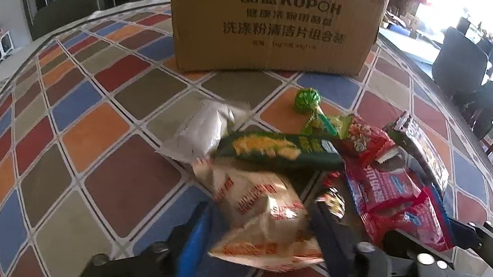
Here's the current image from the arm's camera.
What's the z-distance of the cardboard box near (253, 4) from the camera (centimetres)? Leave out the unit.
17.1

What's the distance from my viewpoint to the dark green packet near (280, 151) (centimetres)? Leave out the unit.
13.6

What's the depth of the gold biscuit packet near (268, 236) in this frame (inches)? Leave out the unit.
3.8

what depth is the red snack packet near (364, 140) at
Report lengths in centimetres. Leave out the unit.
16.0

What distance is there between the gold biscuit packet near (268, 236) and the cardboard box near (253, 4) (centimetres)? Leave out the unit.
19.4

